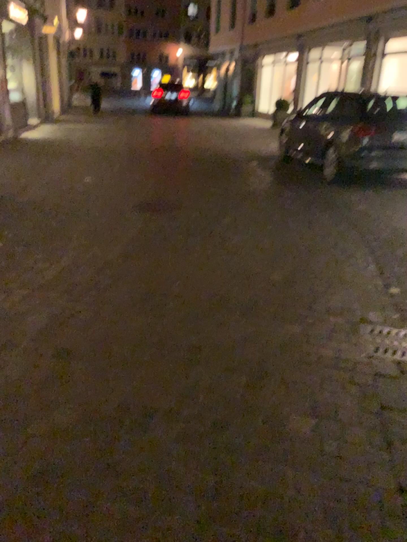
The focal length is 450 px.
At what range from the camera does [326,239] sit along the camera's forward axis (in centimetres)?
462

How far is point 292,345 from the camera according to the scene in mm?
2623

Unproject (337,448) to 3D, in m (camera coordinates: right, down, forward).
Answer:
(0.55, 0.75, 1.85)

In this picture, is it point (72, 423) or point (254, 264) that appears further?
point (254, 264)

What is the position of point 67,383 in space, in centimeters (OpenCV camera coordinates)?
(-65, 57, 217)

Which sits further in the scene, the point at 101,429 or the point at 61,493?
the point at 101,429

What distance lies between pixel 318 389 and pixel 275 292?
3.82 feet

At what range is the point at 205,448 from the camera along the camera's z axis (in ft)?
5.89

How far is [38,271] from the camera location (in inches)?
139

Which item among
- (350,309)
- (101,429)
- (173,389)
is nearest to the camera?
(101,429)

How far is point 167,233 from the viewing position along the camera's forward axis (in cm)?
452

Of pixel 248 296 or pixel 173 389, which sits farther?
pixel 248 296

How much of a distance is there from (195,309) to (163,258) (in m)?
0.98

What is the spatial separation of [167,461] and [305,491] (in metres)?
0.52

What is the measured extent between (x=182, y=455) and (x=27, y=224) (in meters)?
3.59

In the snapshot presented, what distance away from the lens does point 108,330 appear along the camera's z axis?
2.68 metres

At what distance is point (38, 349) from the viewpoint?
2.45 metres

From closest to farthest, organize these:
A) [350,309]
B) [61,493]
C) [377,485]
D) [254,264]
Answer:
[61,493] < [377,485] < [350,309] < [254,264]

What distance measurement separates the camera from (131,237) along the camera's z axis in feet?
14.4

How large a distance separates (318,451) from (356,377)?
0.66m

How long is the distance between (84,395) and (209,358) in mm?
688

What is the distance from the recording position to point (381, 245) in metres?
4.56

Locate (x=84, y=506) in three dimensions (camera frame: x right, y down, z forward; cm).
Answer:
(-40, 81, 152)
